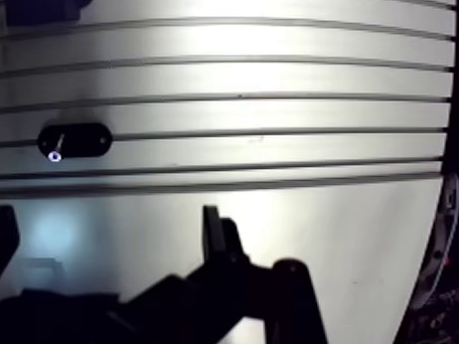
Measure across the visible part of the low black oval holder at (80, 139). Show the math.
Physical size: about 4.5 cm
Edge pixels: (73, 123), (75, 157)
Apparent size = sqrt((75 - 73)^2 + (157 - 123)^2) = 34 px
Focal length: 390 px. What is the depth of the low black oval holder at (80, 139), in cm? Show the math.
Depth = focal length * physical size / apparent size = 390 * 4.5 / 34 = 51.6 cm
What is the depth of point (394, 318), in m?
0.640
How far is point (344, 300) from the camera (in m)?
0.614
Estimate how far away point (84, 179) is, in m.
0.539
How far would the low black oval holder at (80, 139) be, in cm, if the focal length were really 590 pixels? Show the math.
Depth = focal length * physical size / apparent size = 590 * 4.5 / 34 = 78.1 cm
